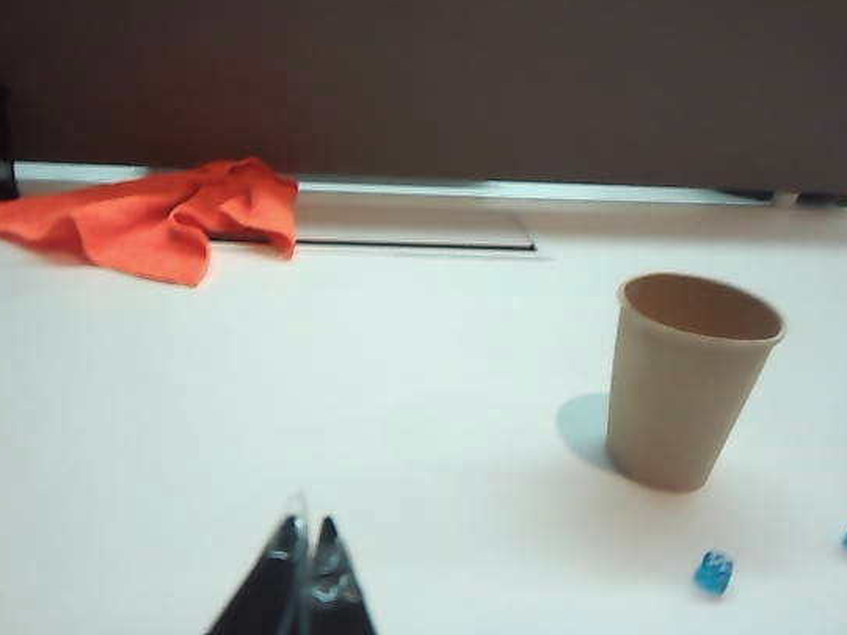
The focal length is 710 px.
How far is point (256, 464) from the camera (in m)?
0.358
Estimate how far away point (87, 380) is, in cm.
41.3
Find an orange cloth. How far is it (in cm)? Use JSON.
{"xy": [148, 226], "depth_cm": 58.8}
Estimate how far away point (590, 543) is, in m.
0.327
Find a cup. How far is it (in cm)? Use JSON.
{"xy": [698, 337], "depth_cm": 31.6}
